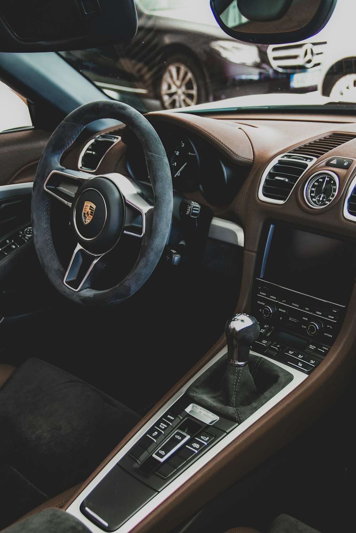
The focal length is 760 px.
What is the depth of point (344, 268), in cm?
133.1
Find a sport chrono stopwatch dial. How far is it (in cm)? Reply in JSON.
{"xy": [321, 189], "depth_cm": 135.3}
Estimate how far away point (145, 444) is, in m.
1.29
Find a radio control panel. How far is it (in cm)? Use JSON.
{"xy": [294, 325], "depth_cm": 138.6}
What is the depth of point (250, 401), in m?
1.30
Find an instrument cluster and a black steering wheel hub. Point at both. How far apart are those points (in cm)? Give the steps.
Instrument cluster: pixel (189, 164), depth: about 154.0 cm
Black steering wheel hub: pixel (98, 215), depth: about 132.2 cm
Offset across the image: about 19.9 cm
Depth offset = 154.0 - 132.2 = 21.8 cm
Distance = sqrt(offset across the image^2 + depth offset^2) = sqrt(19.9^2 + 21.8^2) = 29.5 cm
